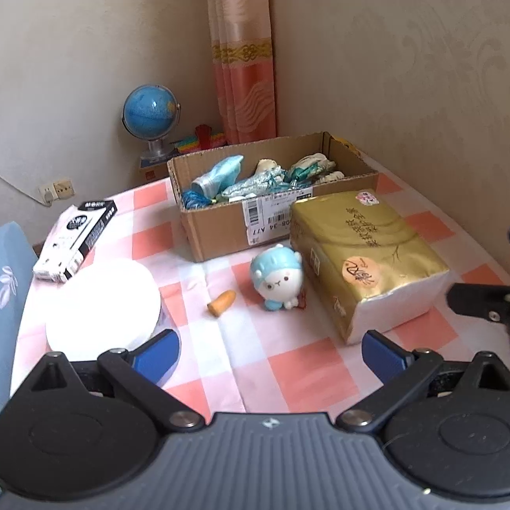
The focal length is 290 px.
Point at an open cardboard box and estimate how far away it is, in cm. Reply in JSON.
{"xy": [218, 232], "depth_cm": 28.9}
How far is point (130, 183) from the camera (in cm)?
117.0
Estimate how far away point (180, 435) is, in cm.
5.3
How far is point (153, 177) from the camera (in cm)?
97.3
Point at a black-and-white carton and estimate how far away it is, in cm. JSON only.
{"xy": [76, 239], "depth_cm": 32.9}
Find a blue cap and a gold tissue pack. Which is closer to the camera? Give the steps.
Blue cap: pixel (276, 259), depth ≈ 24.5 cm
Gold tissue pack: pixel (364, 258), depth ≈ 21.8 cm
Compare the depths: 21.8 < 24.5
Closer to the camera: gold tissue pack
